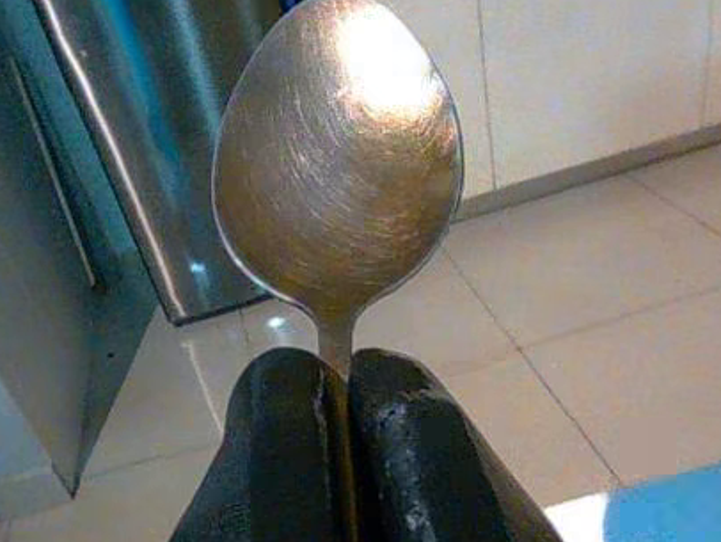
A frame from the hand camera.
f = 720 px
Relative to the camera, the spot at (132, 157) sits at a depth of 51 inches.
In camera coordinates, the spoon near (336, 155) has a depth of 5 inches.
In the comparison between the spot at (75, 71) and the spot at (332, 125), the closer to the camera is the spot at (332, 125).
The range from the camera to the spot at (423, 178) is 5 inches.
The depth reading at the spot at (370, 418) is 3 inches.
